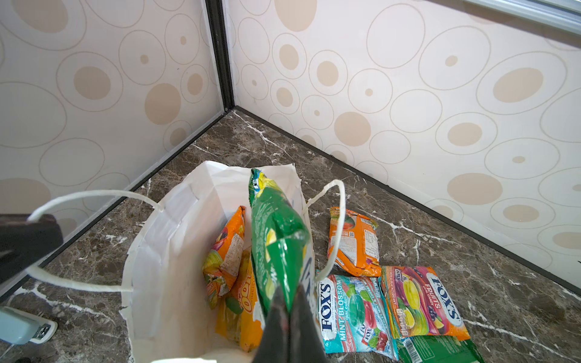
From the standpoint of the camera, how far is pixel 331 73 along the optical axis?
1.667ft

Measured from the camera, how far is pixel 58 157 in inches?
15.54

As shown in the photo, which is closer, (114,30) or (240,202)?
(240,202)

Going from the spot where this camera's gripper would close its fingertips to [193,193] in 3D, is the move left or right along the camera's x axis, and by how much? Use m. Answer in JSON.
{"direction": "left", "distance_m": 0.120}

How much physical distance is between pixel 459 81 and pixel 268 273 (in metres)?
0.502

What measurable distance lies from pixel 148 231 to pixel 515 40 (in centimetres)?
57.8

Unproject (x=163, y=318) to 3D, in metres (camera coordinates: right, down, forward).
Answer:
(-0.135, 0.139, 0.217)

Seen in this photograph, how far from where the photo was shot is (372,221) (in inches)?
20.77

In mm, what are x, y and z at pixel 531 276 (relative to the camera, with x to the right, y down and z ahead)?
(610, 229, 513)

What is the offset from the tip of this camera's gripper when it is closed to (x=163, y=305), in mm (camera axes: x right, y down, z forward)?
(-137, 78, 126)

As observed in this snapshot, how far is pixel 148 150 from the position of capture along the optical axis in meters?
0.562

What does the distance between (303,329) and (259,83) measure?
66.7cm

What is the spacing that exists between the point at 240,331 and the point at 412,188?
0.564 meters

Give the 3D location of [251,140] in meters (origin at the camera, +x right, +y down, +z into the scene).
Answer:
(-0.123, -0.114, 0.642)

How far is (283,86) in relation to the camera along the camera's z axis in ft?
1.989

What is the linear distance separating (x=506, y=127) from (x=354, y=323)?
465 mm

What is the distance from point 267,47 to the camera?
54.6 cm

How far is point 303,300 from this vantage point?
77 mm

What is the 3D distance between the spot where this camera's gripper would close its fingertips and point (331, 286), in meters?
0.362

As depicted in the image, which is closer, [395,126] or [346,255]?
[346,255]

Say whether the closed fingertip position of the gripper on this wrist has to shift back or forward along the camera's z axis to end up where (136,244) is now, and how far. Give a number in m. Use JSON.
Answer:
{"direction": "forward", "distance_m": 0.106}

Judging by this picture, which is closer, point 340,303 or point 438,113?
point 340,303

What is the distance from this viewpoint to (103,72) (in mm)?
398

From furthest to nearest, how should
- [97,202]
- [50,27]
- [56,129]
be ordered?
[97,202], [56,129], [50,27]

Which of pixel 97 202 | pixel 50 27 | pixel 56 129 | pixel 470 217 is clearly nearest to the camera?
pixel 50 27

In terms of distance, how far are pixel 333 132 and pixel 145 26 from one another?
505 millimetres

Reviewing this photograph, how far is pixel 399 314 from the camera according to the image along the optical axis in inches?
15.51
